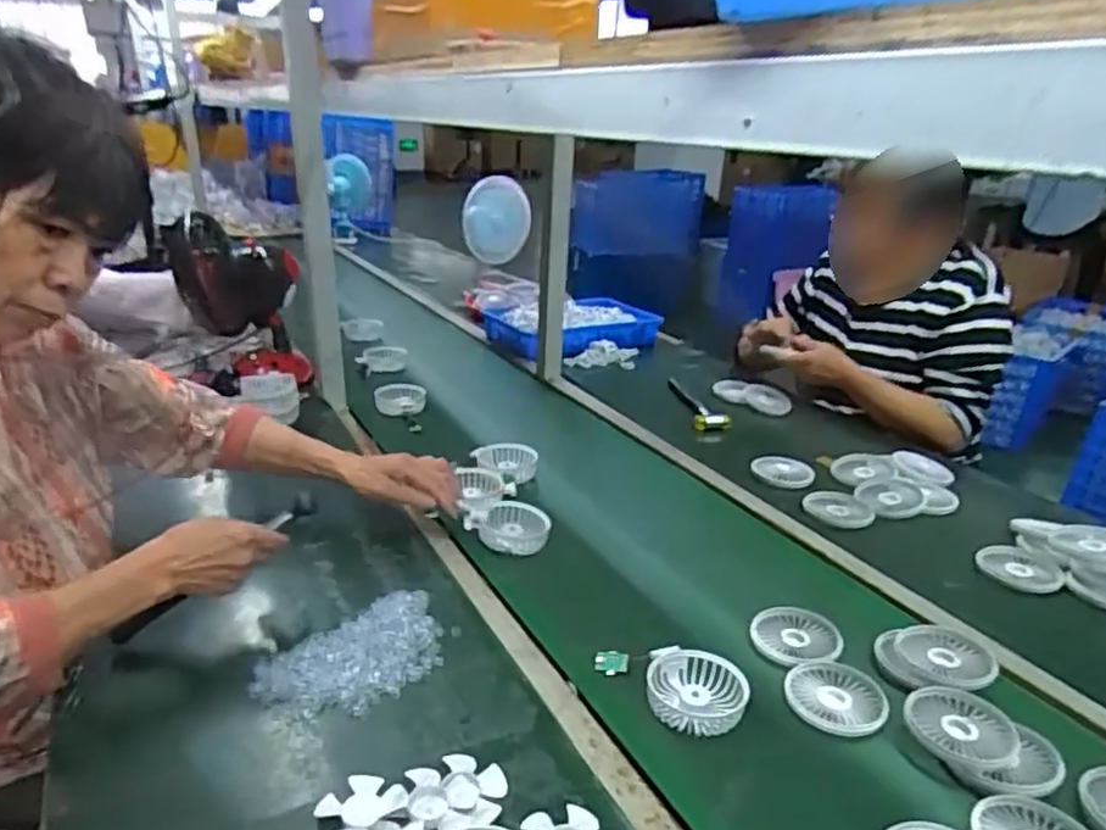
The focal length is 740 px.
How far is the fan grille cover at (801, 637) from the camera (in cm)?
77.3
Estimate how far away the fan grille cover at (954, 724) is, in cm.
65.4
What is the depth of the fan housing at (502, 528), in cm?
93.8
